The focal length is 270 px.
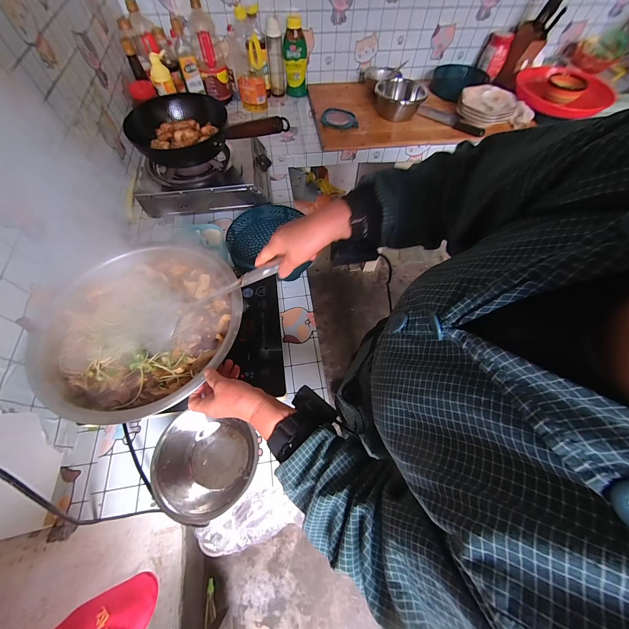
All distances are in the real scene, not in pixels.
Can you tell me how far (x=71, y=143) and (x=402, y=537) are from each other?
0.957 meters

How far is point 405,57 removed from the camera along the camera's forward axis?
1126 millimetres

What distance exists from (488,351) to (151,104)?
0.953m

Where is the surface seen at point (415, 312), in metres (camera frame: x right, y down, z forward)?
(0.103, -0.002, 0.270)

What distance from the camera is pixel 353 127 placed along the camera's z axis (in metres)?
1.001

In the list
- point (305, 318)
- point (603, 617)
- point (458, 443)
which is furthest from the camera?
point (305, 318)

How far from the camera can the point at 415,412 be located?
231 mm

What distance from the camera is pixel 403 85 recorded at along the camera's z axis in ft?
3.361

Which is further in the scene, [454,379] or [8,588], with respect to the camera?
[8,588]

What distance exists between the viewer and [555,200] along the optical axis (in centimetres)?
21.3

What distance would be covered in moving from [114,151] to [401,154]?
96.3 centimetres

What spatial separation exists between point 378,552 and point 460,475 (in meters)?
0.153

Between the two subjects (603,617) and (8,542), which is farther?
(8,542)

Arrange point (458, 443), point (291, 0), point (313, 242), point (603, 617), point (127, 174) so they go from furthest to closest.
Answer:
point (291, 0)
point (127, 174)
point (313, 242)
point (458, 443)
point (603, 617)

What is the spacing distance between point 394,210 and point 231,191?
0.572 metres

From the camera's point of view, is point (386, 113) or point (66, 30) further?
point (386, 113)

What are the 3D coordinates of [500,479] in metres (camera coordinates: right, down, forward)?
(0.119, 0.105, 0.170)

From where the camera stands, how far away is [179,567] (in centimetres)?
84.1

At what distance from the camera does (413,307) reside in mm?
276

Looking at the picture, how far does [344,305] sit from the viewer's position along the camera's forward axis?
1539 mm

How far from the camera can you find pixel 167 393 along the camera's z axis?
0.437 meters

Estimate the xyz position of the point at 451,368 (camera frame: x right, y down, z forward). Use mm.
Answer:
(114, 45, 222)

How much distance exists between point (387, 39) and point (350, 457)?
1.516 meters
